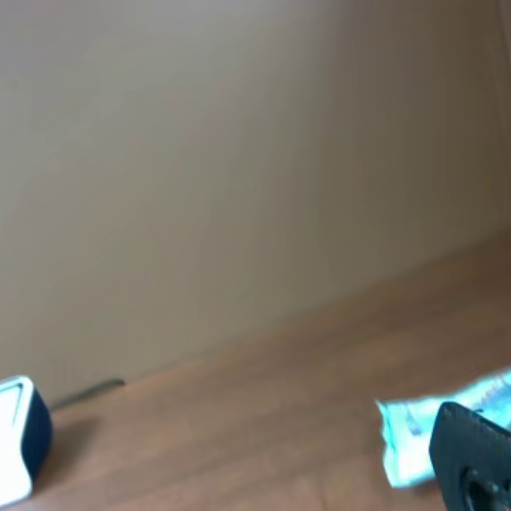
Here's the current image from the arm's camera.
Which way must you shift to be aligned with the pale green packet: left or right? right
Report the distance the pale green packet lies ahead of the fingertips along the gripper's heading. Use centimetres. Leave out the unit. 17.9
